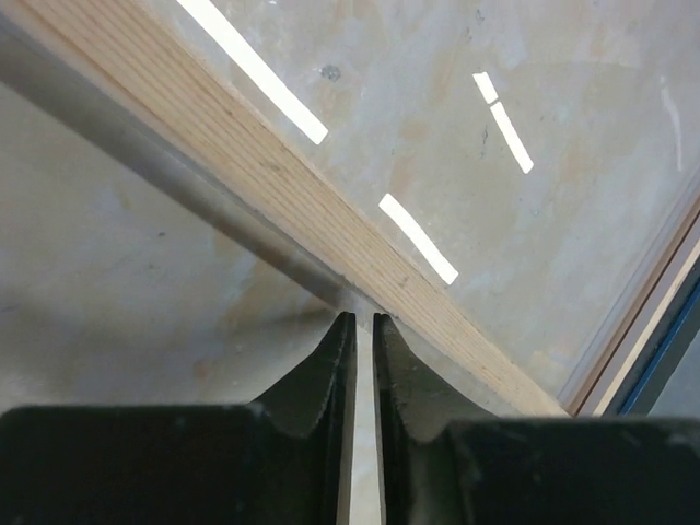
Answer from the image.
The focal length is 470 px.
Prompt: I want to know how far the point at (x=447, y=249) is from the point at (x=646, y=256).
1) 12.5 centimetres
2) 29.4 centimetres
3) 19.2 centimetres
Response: 3) 19.2 centimetres

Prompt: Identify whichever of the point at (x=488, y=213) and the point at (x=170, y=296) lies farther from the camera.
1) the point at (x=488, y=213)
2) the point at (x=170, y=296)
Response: 1) the point at (x=488, y=213)

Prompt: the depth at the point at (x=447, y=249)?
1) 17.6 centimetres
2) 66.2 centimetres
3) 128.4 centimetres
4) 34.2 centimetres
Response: 1) 17.6 centimetres

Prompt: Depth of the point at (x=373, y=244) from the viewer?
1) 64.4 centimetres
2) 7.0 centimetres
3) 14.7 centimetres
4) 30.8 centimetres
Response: 3) 14.7 centimetres

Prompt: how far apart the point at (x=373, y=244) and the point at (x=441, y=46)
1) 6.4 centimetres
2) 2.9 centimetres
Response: 1) 6.4 centimetres

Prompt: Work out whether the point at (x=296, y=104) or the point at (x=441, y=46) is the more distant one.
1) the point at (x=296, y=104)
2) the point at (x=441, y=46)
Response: 2) the point at (x=441, y=46)

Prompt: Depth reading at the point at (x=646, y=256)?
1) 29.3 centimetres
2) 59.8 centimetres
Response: 1) 29.3 centimetres

